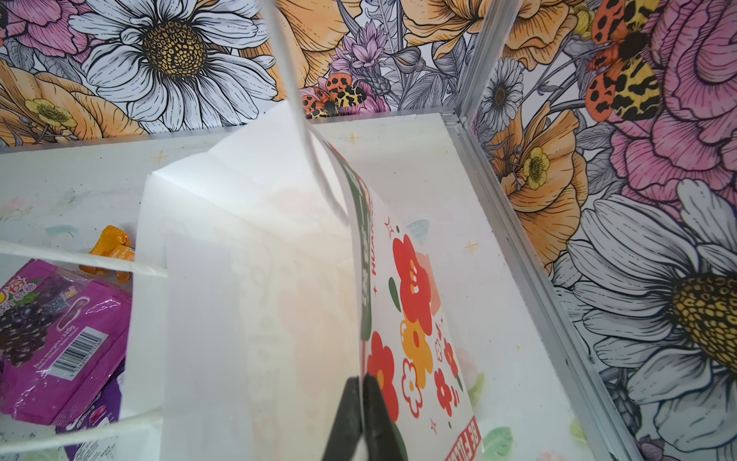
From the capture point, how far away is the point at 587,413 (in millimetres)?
328

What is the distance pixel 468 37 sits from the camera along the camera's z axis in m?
0.51

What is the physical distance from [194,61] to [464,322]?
0.62 meters

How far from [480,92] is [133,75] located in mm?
684

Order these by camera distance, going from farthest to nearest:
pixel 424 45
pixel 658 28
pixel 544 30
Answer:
pixel 424 45, pixel 544 30, pixel 658 28

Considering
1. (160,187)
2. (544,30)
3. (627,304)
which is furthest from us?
(544,30)

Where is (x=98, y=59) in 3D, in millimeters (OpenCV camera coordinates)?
(-450, -290, 441)

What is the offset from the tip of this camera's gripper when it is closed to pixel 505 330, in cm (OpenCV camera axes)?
(20.0, 6.6, 26.5)

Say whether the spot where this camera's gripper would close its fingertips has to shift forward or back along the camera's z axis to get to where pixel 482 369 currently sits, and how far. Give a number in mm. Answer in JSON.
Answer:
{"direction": "forward", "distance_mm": 242}

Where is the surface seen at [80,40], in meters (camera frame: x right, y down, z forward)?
(-0.455, -0.303, 0.417)

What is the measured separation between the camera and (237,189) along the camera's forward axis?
0.566ft

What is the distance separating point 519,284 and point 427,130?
35.2 cm

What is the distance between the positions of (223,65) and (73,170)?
337mm

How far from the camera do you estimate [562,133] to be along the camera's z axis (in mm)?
389

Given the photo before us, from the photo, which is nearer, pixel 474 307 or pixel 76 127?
pixel 474 307

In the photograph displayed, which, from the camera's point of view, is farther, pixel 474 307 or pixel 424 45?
pixel 424 45

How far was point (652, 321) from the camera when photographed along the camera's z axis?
30.5 cm

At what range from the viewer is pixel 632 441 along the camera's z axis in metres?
0.34

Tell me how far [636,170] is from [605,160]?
39mm

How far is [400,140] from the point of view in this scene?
0.55 meters

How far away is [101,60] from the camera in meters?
0.44

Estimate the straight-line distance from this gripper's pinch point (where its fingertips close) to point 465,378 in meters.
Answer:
0.29

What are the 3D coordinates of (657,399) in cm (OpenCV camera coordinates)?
(35.8, 17.8, 31.1)

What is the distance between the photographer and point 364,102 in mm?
586

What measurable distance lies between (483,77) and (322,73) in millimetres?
337

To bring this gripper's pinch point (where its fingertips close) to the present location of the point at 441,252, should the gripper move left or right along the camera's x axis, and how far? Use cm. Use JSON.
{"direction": "right", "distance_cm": 13.0}

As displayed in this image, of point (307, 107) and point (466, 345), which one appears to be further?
point (307, 107)
